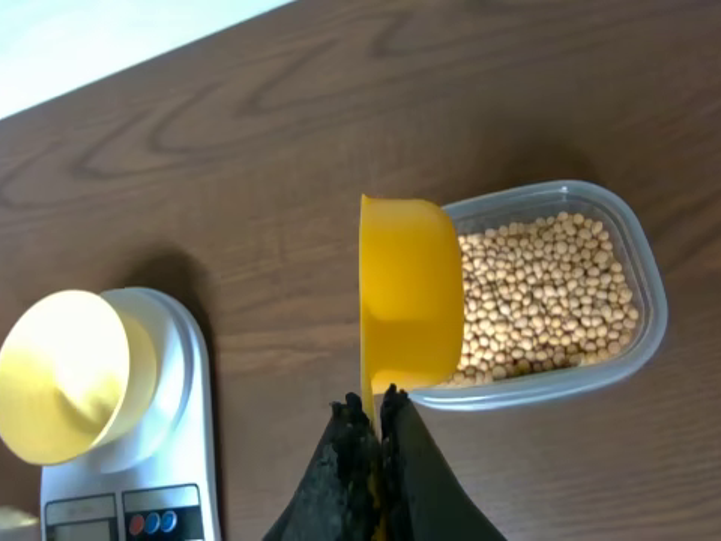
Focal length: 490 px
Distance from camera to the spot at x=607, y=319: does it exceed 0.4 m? no
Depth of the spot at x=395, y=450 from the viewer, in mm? 76 mm
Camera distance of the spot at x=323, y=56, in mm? 451 mm
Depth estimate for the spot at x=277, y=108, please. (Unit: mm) 449 mm
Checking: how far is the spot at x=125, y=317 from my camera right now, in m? 0.346 m
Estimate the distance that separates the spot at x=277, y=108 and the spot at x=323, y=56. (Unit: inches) 2.6 in
